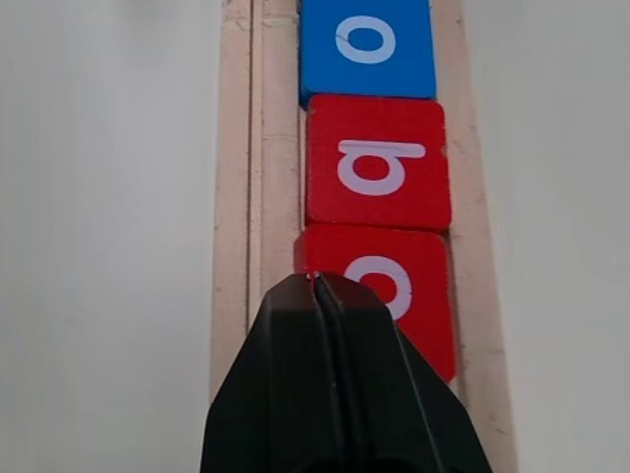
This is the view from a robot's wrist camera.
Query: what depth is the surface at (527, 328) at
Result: 13.5 cm
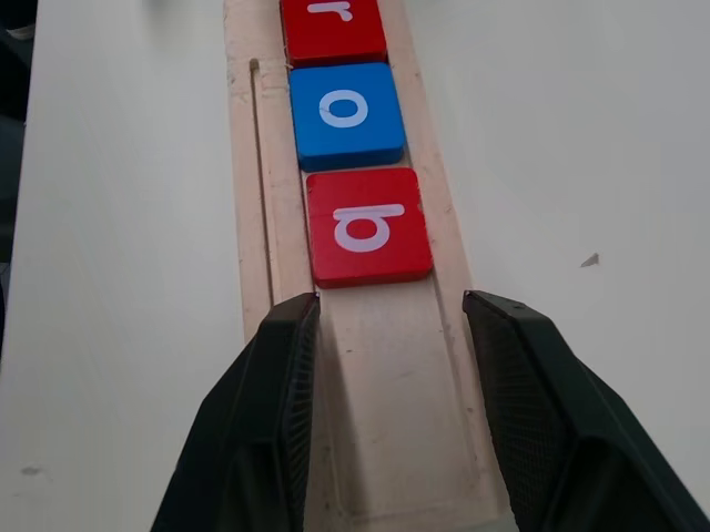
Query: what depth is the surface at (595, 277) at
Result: 13.4 cm
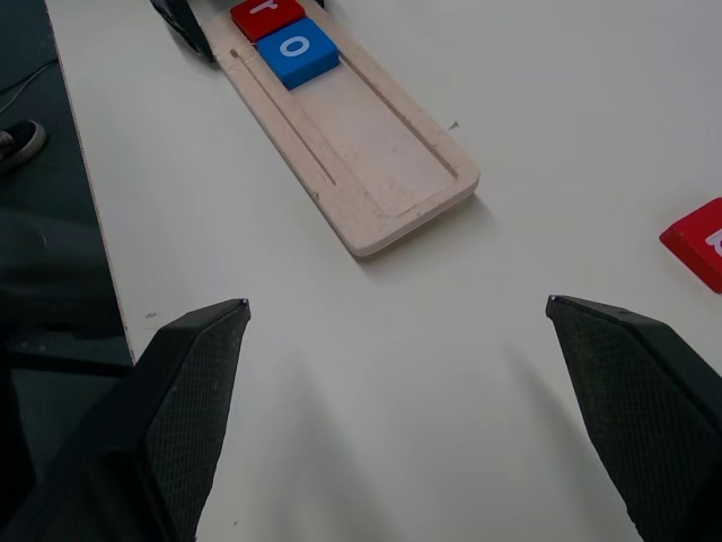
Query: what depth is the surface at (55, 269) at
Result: 35.7 cm
